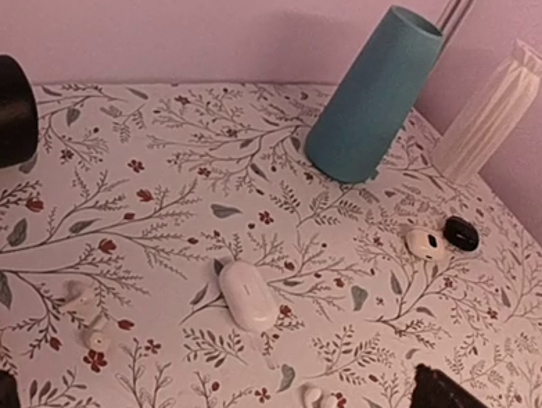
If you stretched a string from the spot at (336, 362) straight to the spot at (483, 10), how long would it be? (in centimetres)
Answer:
71
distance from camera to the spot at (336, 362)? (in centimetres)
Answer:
40
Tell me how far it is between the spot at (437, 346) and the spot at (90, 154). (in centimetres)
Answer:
41
